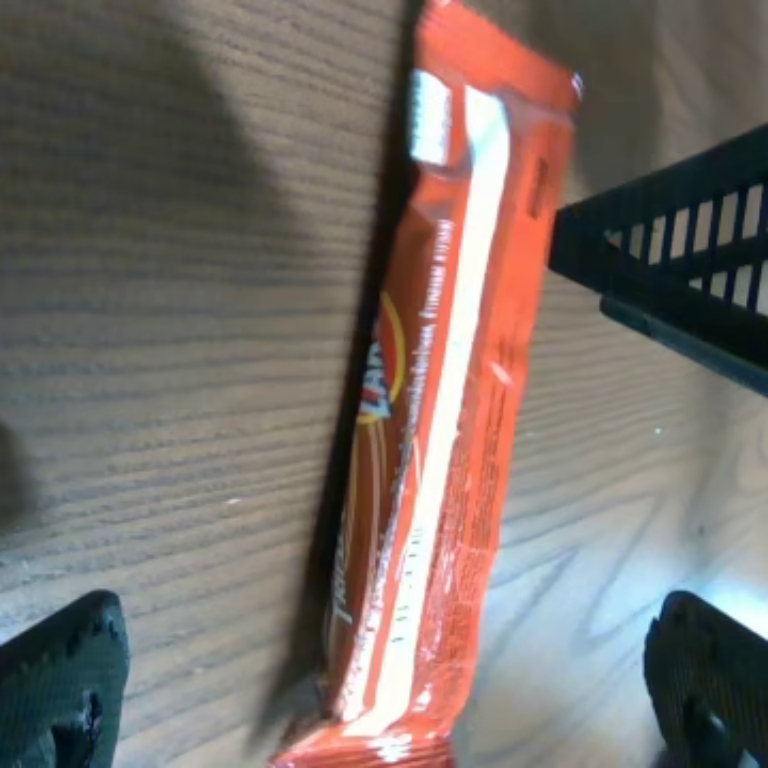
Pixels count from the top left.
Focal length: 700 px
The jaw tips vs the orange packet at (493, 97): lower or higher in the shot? In the shot, the jaw tips appear lower than the orange packet at (493, 97).
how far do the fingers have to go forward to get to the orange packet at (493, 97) Approximately 99 mm.
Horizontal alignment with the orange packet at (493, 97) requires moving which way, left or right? Going by the photo, right.
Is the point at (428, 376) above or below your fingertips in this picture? In the picture, the point at (428, 376) is above the fingertips.
